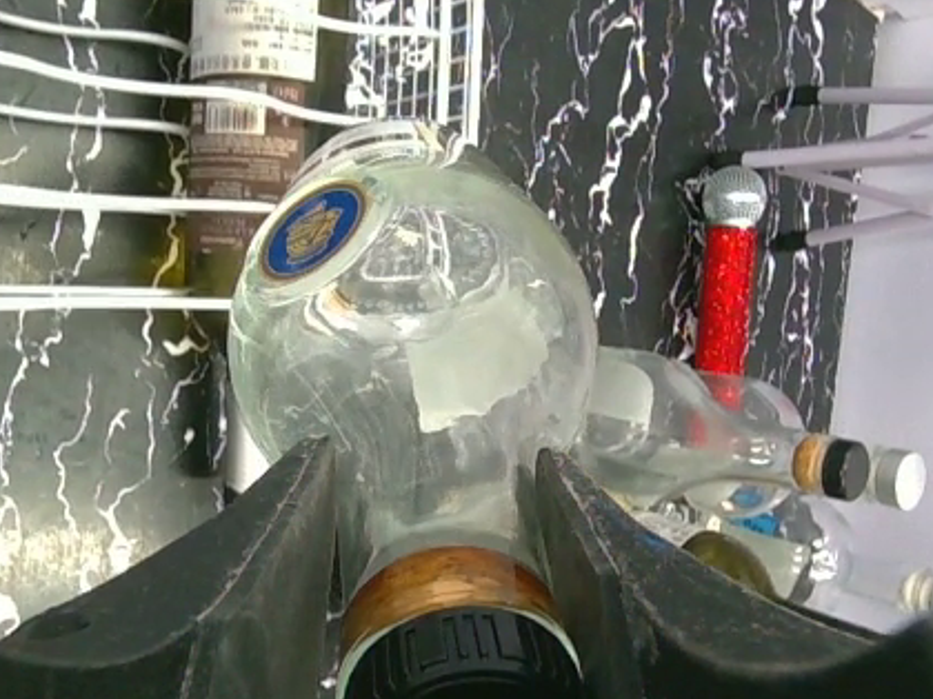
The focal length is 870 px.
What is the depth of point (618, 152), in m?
0.655
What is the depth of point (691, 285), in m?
0.728
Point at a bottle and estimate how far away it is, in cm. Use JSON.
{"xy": [658, 440], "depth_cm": 45.4}
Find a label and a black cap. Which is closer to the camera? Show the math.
Label: at (309, 236), depth ≈ 17.5 cm
Black cap: at (847, 458), depth ≈ 39.3 cm
Comparison: 17.5 < 39.3
Closer to the camera: label
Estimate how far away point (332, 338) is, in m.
0.162
